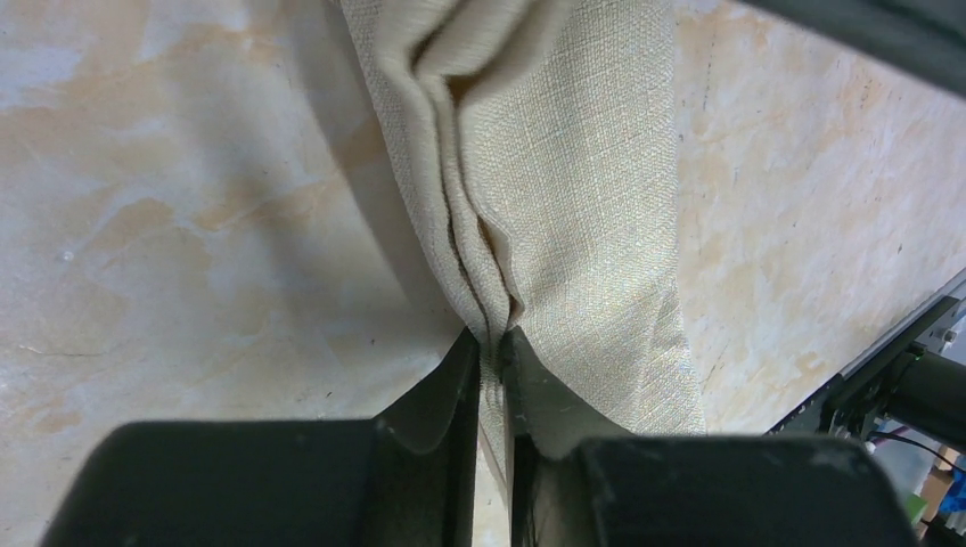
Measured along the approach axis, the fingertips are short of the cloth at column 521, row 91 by 0.038 m.
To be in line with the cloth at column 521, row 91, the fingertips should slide 0.008 m right.
